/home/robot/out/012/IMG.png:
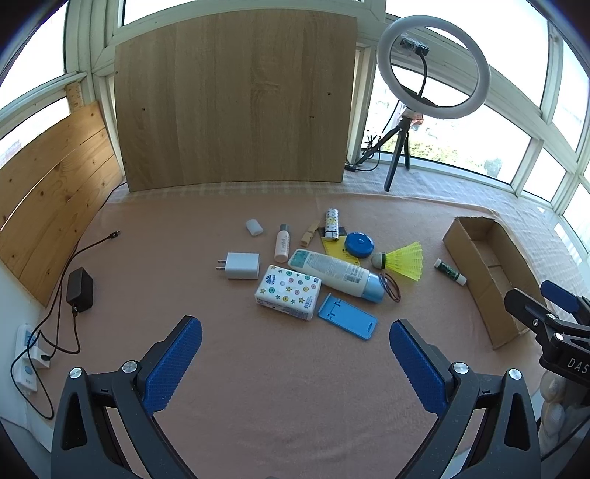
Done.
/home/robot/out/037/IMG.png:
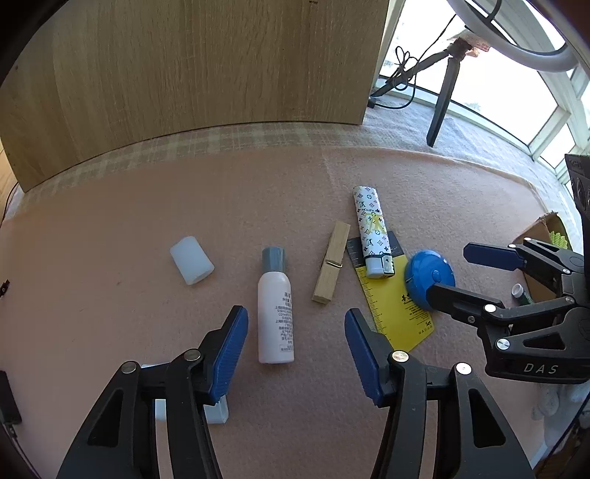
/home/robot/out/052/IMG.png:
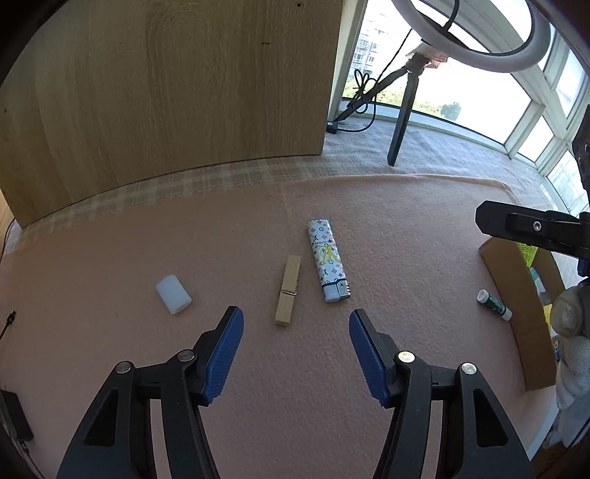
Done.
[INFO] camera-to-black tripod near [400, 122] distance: 11.1in
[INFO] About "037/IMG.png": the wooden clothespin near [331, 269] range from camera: 5.9in
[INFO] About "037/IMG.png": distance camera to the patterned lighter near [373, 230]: 6.6in
